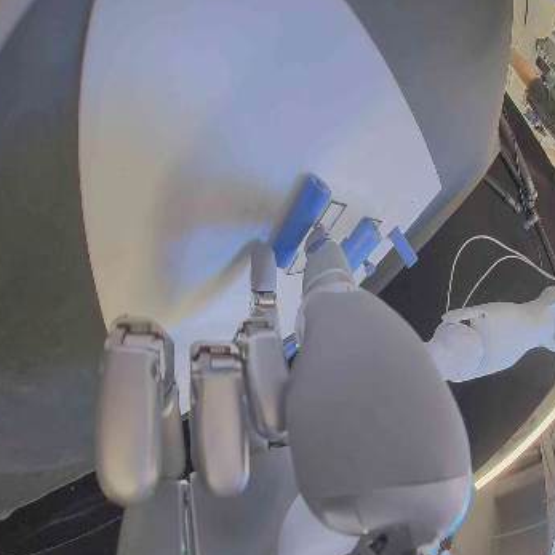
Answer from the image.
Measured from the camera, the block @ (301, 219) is five inches away.
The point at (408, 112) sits four inches from the camera.
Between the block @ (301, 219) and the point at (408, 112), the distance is four inches.
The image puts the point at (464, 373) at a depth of ten inches.
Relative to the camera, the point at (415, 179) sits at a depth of eight inches.
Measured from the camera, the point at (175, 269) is four inches away.
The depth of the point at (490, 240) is eighteen inches.
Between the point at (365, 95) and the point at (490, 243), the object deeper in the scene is the point at (490, 243).
